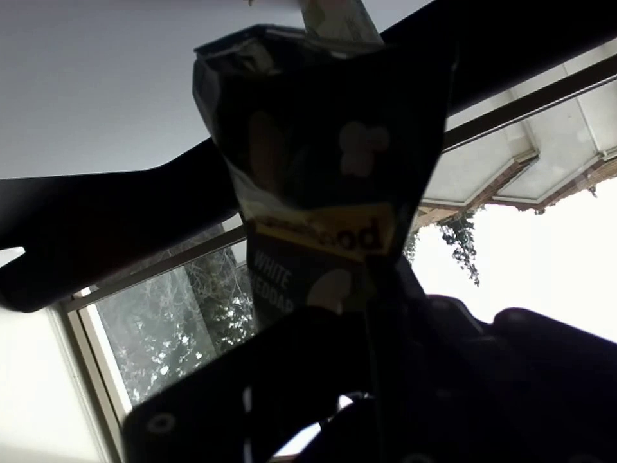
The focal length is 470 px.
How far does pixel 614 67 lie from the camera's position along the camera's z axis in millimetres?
1089

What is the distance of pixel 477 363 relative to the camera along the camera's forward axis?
9.6 centimetres

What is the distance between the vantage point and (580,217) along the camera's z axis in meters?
1.65

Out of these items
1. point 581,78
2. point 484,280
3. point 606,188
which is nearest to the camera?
point 581,78

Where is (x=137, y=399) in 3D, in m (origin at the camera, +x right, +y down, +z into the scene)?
(-0.903, 0.890, 2.469)

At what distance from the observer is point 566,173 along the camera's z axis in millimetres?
1673

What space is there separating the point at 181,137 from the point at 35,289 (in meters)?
1.60

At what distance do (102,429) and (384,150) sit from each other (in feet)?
8.34

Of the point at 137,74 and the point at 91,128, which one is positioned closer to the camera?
the point at 137,74

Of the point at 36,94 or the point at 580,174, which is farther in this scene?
the point at 580,174

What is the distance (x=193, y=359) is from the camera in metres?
2.35

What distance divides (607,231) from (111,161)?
154.9 cm

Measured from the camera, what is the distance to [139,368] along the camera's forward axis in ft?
8.00

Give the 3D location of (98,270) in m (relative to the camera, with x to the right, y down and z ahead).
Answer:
(-0.816, 0.152, 1.814)

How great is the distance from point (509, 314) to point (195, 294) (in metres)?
2.28

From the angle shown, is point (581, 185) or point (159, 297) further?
point (159, 297)

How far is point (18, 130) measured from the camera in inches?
21.10

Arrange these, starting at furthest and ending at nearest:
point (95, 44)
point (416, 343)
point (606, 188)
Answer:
point (606, 188), point (95, 44), point (416, 343)

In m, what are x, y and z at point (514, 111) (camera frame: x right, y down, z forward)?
(0.528, -0.308, 1.225)

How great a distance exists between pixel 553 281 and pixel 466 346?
189.8 cm

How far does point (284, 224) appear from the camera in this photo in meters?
0.15

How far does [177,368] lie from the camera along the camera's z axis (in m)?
2.38

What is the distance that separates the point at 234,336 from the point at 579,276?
1507 millimetres
